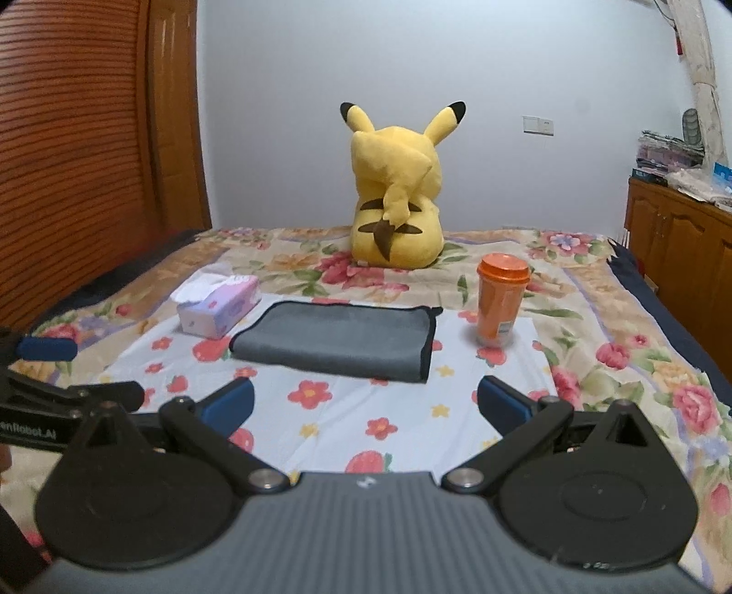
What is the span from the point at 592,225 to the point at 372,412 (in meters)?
1.841

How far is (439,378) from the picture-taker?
1.479 ft

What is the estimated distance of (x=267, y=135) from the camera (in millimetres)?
1747

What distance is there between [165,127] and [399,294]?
5.661ft

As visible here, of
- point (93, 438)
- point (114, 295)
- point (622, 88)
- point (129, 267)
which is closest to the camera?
point (93, 438)

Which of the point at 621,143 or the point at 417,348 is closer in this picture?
the point at 417,348

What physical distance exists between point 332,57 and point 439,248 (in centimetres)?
136.8

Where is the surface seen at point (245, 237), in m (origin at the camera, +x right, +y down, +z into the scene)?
(-0.423, -0.214, 1.093)

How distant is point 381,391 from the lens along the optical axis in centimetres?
43.1

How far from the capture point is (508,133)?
1.502 metres

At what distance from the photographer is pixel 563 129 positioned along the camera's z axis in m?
1.408

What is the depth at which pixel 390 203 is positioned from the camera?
2.494 feet

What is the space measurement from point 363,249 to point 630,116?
1.761 m

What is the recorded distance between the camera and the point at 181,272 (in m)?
0.820

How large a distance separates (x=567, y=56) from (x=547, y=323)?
64.49 inches

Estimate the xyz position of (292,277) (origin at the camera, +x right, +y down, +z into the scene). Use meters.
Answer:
(-0.193, -0.057, 0.834)

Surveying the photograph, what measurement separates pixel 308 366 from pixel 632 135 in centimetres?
202.6

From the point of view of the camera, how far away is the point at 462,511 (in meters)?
0.047

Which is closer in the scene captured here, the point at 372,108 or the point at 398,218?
the point at 398,218

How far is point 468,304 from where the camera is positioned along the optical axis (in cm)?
67.0

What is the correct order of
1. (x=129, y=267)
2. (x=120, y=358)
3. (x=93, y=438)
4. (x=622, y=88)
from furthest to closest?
(x=622, y=88) → (x=129, y=267) → (x=120, y=358) → (x=93, y=438)

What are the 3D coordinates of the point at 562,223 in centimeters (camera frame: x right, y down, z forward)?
(108.8, -43.1, 164.5)

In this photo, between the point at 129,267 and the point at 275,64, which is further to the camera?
the point at 275,64
